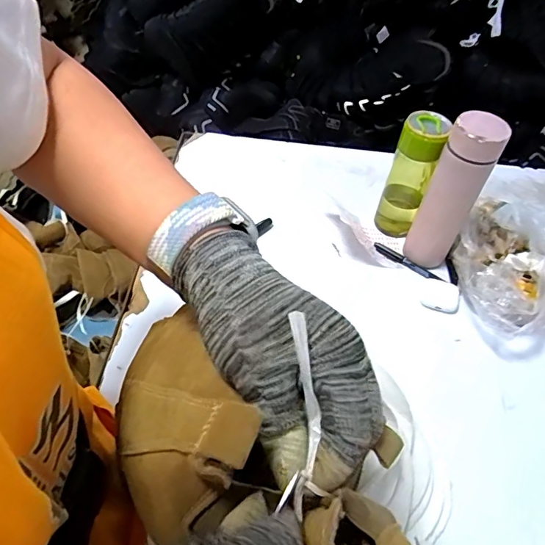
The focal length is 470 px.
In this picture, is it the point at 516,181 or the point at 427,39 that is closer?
the point at 516,181

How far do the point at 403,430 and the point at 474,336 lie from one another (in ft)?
0.722

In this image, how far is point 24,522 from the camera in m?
0.189

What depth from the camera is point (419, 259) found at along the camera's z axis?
712mm

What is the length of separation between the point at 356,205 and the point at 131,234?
0.594 m

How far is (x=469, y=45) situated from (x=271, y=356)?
70.05 inches

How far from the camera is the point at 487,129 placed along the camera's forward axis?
0.565 metres

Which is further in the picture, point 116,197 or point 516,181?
point 516,181

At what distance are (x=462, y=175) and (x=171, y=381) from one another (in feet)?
1.536

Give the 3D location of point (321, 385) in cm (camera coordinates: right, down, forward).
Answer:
(2.4, 5.6, 23.1)

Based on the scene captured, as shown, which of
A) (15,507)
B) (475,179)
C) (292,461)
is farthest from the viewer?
(475,179)

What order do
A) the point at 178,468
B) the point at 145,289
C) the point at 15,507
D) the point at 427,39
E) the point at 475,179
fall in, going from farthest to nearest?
1. the point at 427,39
2. the point at 145,289
3. the point at 475,179
4. the point at 178,468
5. the point at 15,507

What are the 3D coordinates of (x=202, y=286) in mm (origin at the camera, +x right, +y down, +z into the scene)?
(-38, 7, 251)

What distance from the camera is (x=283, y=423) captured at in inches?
9.05

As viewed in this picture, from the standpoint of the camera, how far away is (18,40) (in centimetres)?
27.3

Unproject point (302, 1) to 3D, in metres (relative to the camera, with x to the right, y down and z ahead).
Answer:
(0.106, -0.963, 1.666)

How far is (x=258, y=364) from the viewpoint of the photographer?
0.224 m

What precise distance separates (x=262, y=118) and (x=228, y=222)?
4.514ft

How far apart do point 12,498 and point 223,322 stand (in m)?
0.112

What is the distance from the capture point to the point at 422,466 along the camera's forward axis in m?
0.502

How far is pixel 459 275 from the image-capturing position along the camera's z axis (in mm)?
686

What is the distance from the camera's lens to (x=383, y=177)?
0.880 meters
